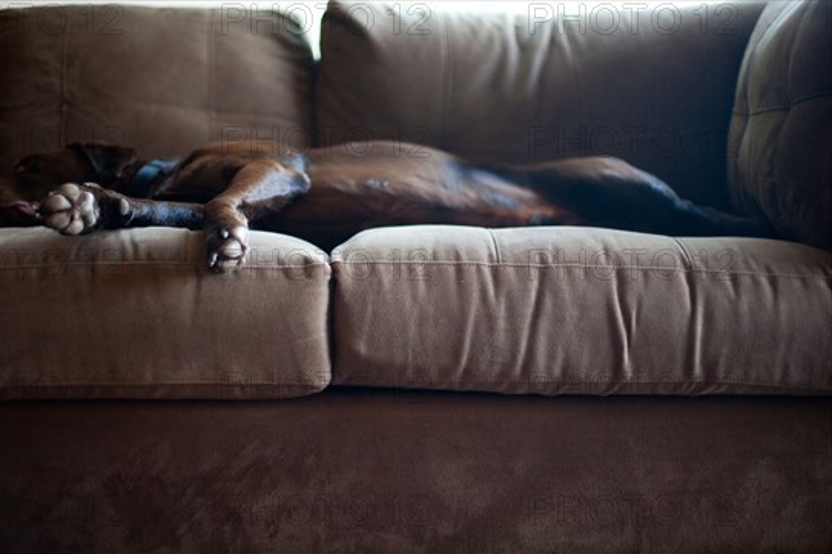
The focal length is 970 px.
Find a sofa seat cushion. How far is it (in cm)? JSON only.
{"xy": [581, 313], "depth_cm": 119.0}
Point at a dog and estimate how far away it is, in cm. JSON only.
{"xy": [332, 197], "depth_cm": 163.8}
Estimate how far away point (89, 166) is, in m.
1.611
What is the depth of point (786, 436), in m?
1.208
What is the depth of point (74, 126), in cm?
177.4
